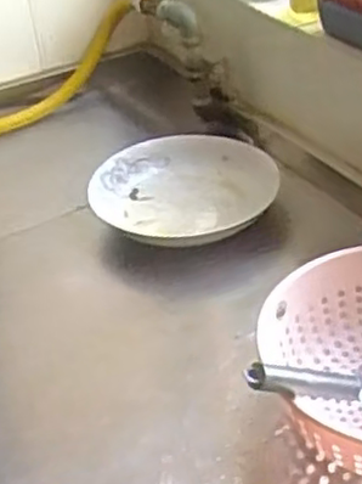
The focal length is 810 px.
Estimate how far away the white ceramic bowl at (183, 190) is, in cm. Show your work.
Endpoints: (86, 188), (279, 188)
True size ≈ 20.1 cm
Apparent size = 279 - 86 = 193 px
Distance from the camera = focal length · true size / apparent size = 810 · 20.1 / 193 = 84.4 cm
